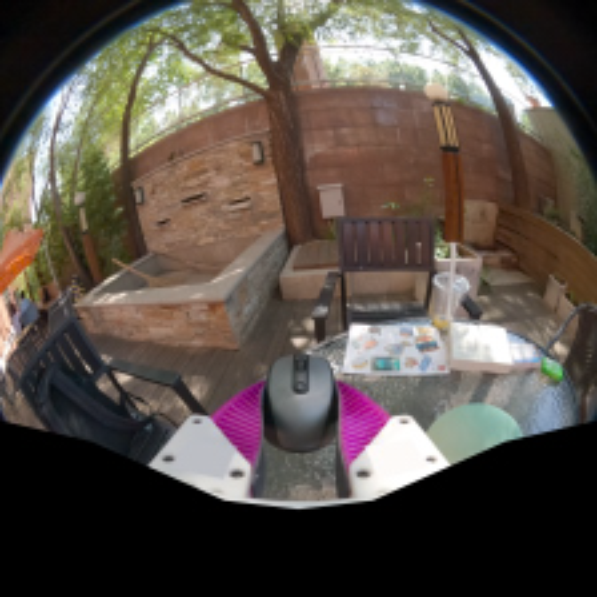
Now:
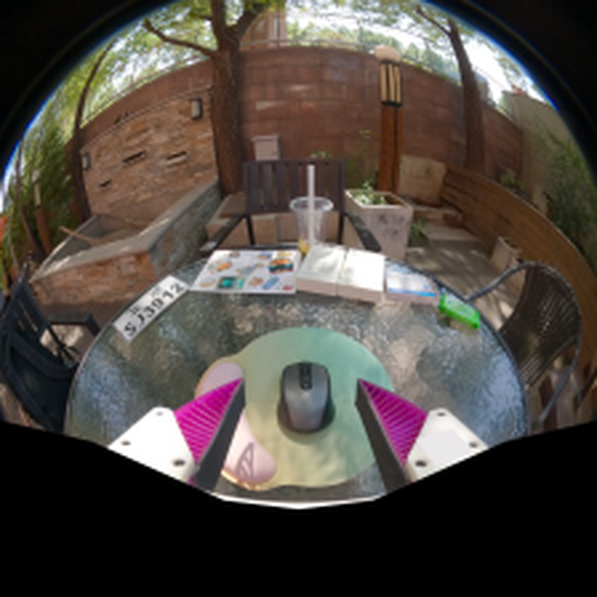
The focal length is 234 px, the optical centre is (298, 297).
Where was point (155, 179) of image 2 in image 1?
[218, 224]
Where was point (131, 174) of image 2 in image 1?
[192, 216]
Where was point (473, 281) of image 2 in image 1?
[531, 324]
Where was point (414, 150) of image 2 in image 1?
[468, 193]
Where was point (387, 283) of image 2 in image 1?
[513, 356]
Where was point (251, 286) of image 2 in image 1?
[408, 367]
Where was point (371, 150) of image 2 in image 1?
[430, 196]
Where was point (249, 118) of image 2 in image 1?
[311, 165]
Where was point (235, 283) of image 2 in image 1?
[391, 364]
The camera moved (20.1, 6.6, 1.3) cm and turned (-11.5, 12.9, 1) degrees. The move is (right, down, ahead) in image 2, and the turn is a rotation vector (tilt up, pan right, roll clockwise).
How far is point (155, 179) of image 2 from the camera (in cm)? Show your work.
Match in image 1: (218, 224)
Lens distortion: too large to triangulate
Estimated depth: about 255.0 cm
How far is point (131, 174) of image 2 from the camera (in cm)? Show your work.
Match in image 1: (192, 216)
Lens distortion: too large to triangulate
Estimated depth: about 239.9 cm
